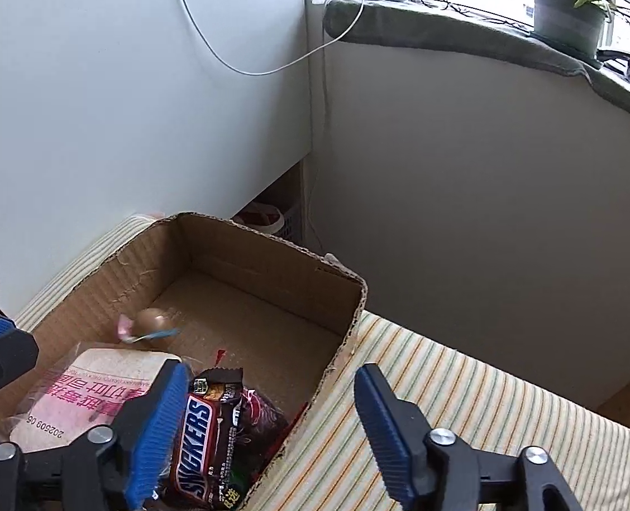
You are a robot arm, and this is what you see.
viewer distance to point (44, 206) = 25.4cm
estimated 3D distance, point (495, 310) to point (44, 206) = 79.0cm
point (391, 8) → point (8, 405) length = 66.5cm
